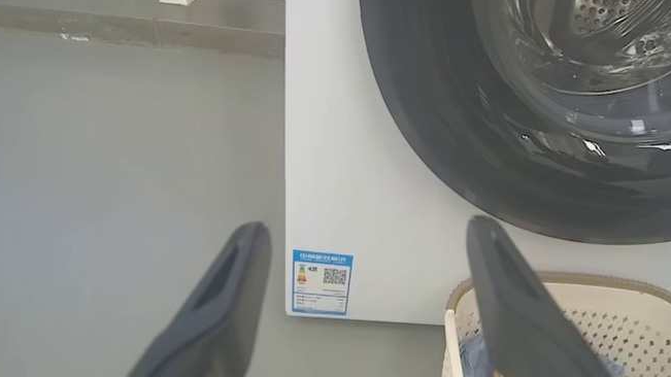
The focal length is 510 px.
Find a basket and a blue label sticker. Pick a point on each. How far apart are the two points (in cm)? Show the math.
Basket: pixel (642, 328), depth ≈ 56.0 cm
Blue label sticker: pixel (322, 269), depth ≈ 54.1 cm
Offset across the image ≈ 35.7 cm
Depth offset = 56.0 - 54.1 = 1.9 cm
Straight-line distance = sqrt(offset across the image^2 + depth offset^2) = sqrt(35.7^2 + 1.9^2) = 35.8 cm
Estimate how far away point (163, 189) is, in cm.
76.4
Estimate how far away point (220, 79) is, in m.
1.060
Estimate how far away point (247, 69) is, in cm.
111.7
